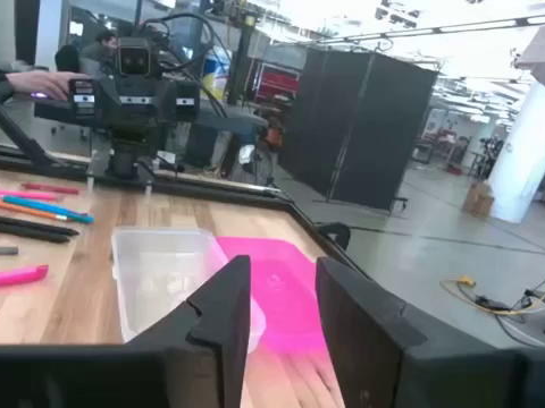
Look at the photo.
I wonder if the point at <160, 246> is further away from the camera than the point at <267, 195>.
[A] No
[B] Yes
[A] No
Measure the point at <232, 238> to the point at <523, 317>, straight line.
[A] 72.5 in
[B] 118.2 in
[B] 118.2 in
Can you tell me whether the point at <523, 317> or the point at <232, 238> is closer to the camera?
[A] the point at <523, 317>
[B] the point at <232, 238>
[B] the point at <232, 238>
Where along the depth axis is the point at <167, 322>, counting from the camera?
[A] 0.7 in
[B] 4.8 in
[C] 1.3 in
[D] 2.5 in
[D] 2.5 in
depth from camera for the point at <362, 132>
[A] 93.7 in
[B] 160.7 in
[B] 160.7 in
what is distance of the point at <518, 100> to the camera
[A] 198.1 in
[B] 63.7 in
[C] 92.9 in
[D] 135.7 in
[A] 198.1 in
